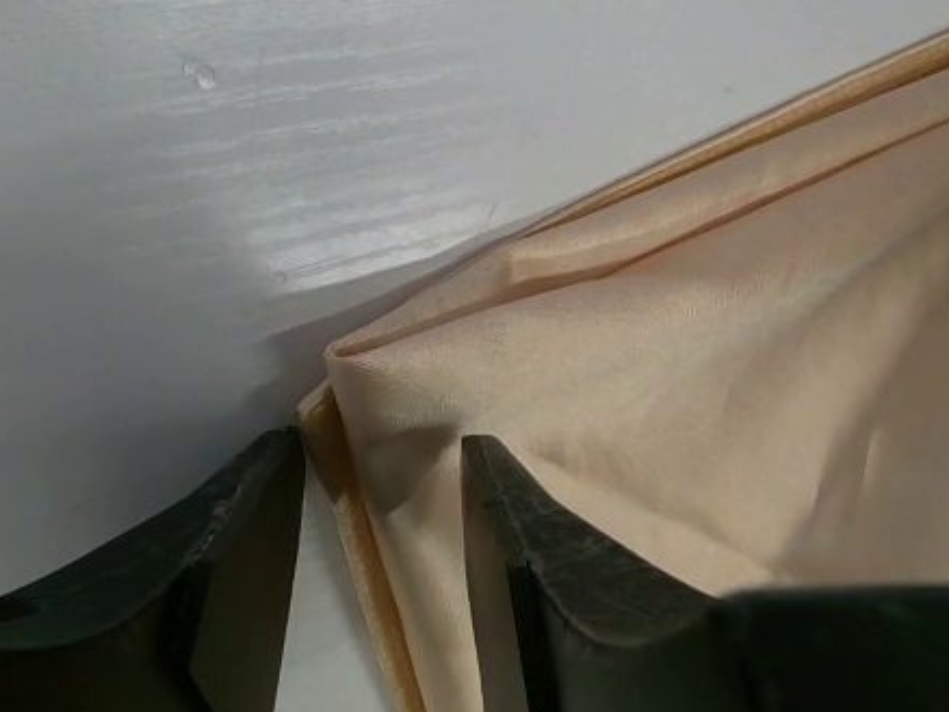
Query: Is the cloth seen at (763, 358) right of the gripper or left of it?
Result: Right
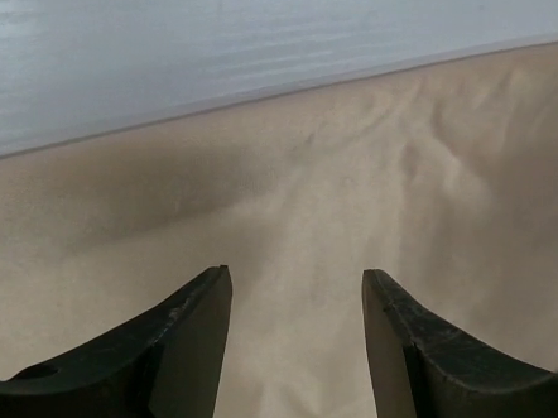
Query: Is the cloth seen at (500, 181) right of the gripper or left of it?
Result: Right
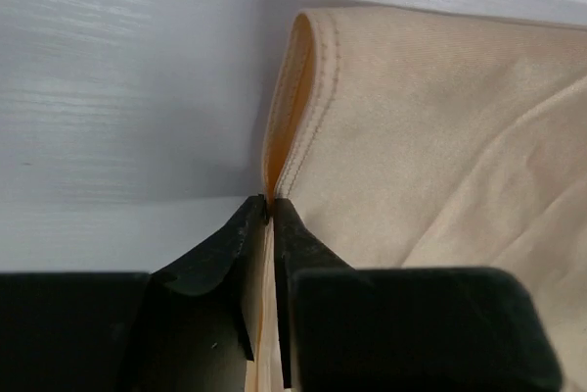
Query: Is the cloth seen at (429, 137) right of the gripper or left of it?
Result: Right
